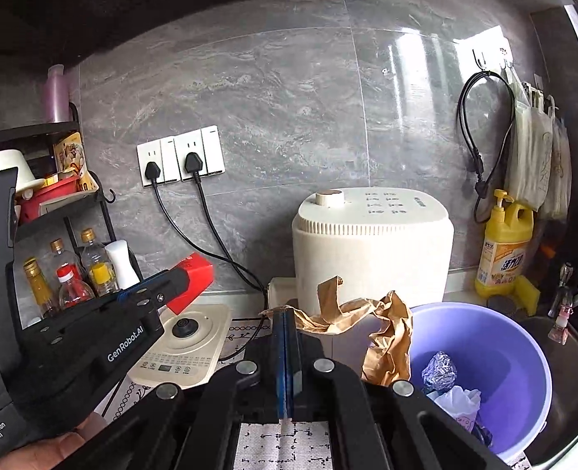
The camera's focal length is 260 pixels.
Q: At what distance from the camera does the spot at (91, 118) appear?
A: 0.402m
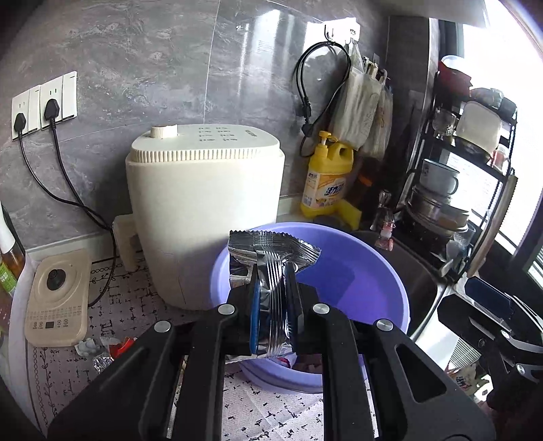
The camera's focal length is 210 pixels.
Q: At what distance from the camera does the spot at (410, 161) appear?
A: 0.549m
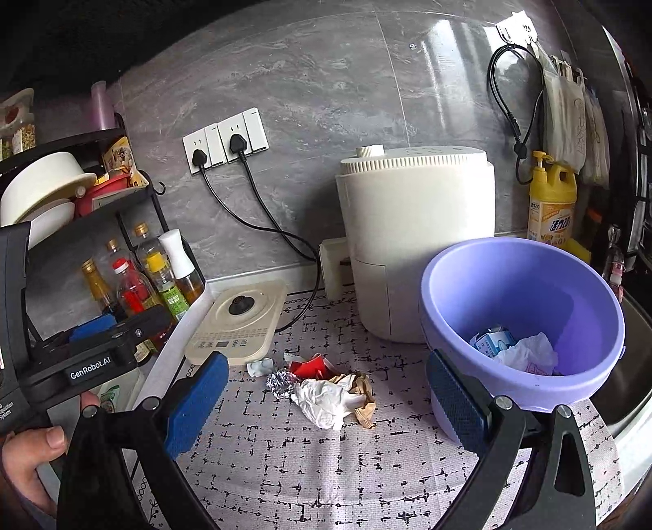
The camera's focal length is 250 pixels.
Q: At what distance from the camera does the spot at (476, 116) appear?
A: 0.350m
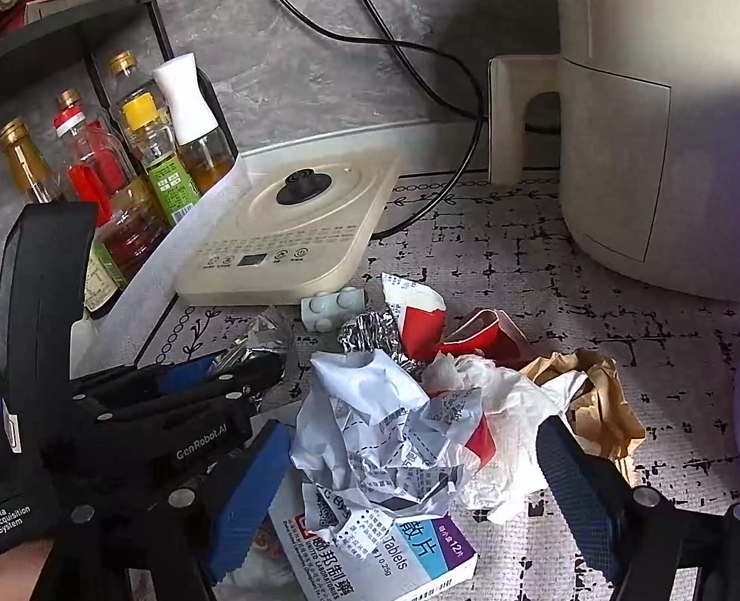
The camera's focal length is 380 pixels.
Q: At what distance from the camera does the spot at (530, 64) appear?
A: 0.218m
